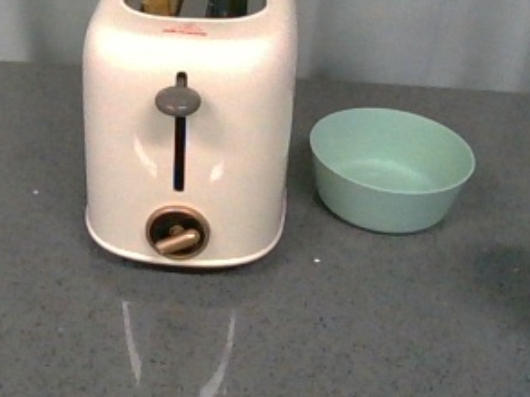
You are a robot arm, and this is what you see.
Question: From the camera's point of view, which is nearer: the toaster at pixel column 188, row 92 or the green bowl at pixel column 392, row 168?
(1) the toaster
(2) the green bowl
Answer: 1

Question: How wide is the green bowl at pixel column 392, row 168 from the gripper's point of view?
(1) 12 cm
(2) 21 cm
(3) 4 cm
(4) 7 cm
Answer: 1

